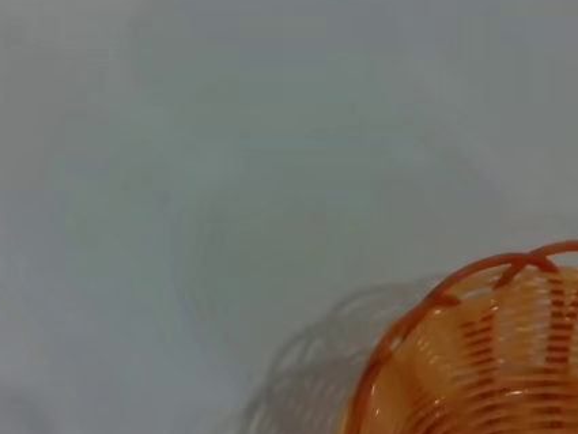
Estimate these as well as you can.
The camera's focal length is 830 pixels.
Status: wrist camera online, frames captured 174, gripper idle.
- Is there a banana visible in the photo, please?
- No, there isn't.
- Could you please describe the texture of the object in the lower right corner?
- It has a woven, wicker-like texture with a looped rim.
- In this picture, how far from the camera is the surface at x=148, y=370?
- It's 23.8 cm away.
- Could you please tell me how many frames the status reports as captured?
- 174 frames
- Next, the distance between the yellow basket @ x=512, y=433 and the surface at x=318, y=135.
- That's roughly 11.8 cm.
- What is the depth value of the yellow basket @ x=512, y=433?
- 24.7 cm or so.
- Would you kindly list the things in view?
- A basket on a pale surface
